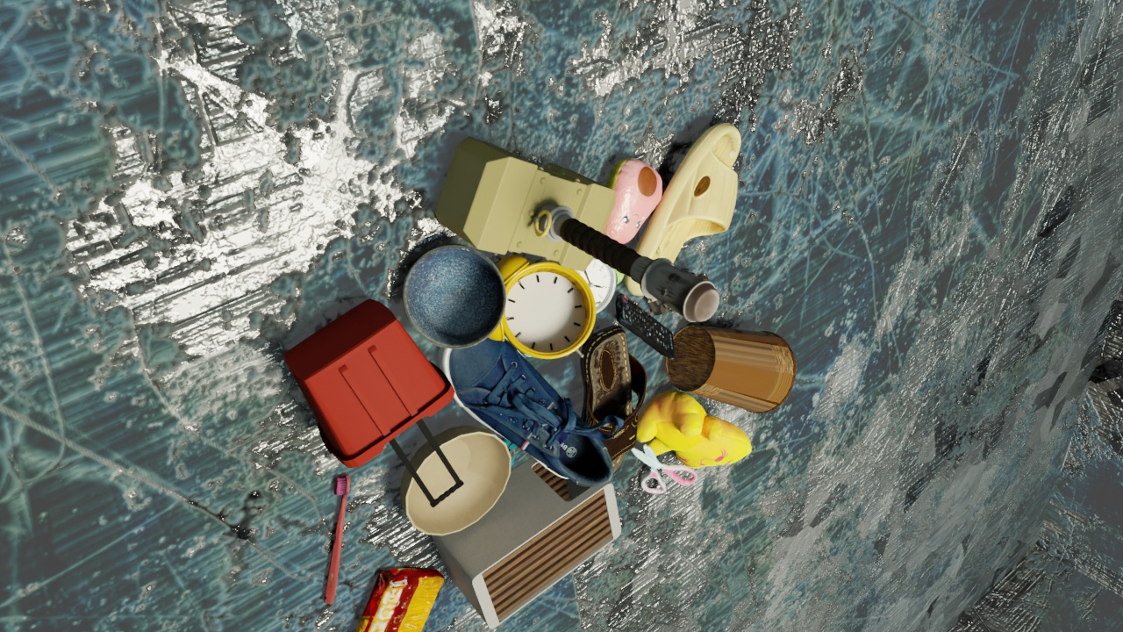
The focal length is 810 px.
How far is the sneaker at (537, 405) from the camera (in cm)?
100.0
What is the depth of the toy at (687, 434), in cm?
128.2
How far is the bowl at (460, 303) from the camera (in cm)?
90.3
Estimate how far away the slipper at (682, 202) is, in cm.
106.6
